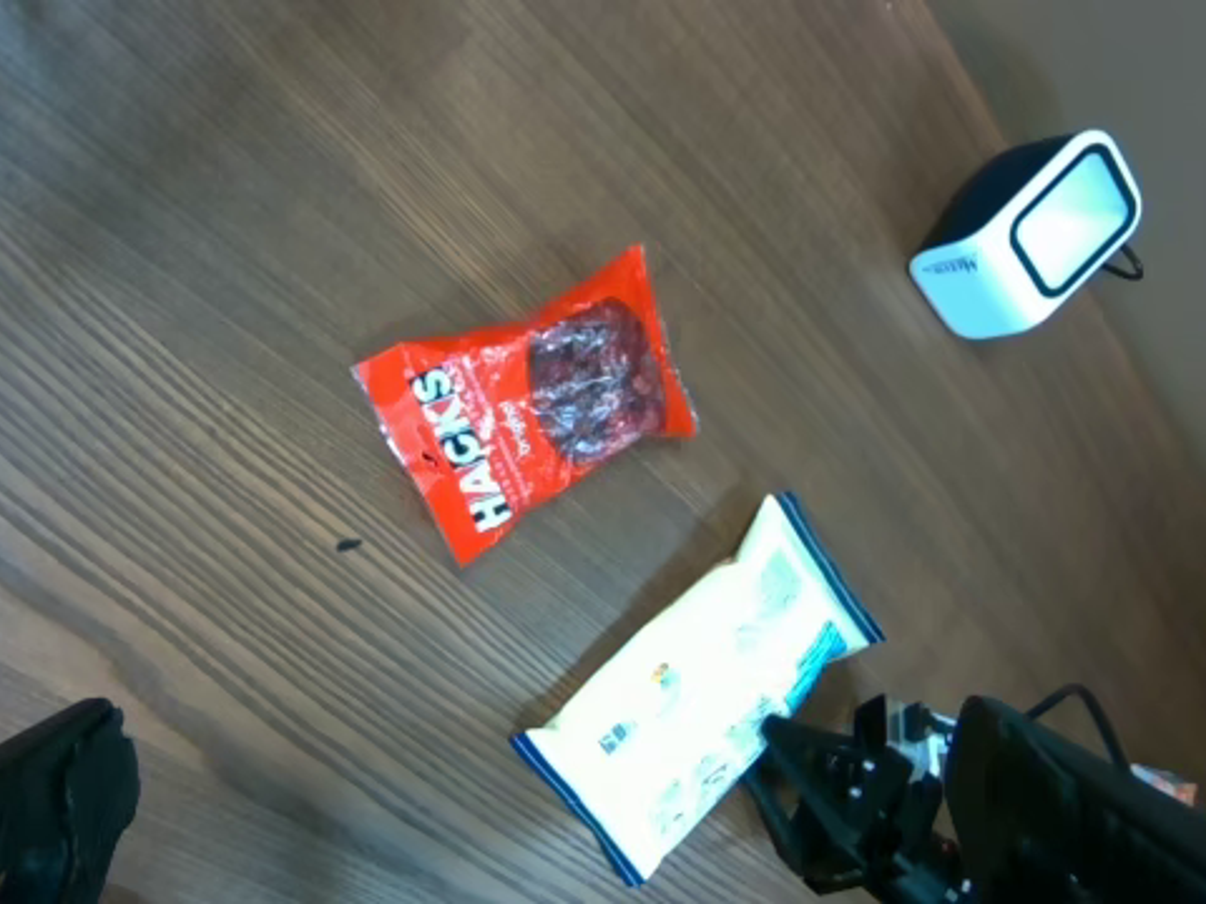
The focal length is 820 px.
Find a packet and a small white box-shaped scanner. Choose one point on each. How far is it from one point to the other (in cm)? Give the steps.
Packet: at (508, 403), depth: about 40.9 cm
Small white box-shaped scanner: at (1038, 217), depth: about 51.8 cm
Difference across the image: about 35.8 cm
Depth difference = 51.8 - 40.9 = 10.9 cm
Total distance = sqrt(difference across the image^2 + depth difference^2) = sqrt(35.8^2 + 10.9^2) = 37.4 cm
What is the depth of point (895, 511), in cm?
58.4
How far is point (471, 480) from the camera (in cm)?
41.3
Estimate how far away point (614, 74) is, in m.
0.45
